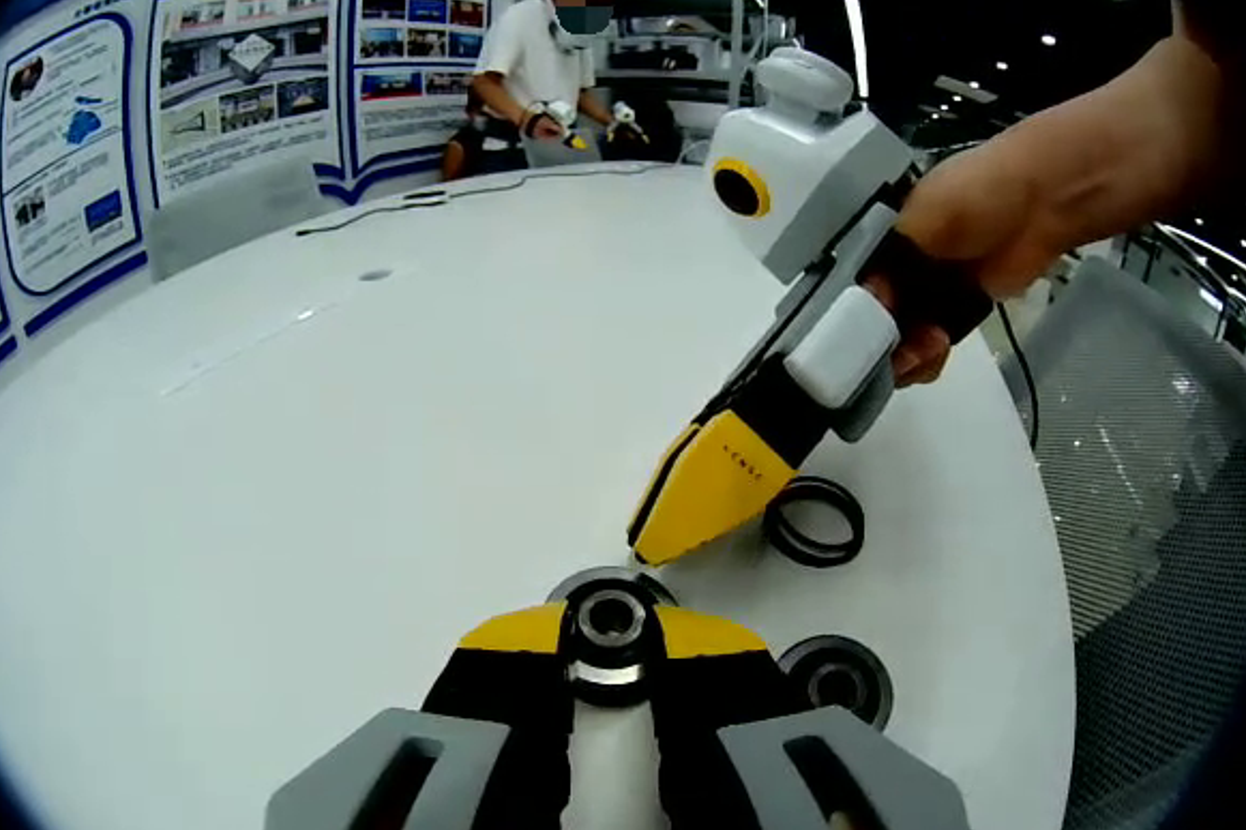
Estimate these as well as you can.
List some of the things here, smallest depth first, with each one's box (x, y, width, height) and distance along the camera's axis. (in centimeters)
- black ring: [778, 635, 116, 94]; 10.4 cm
- black ring: [763, 476, 101, 92]; 16.5 cm
- white storage bin: [663, 34, 58, 39]; 191.8 cm

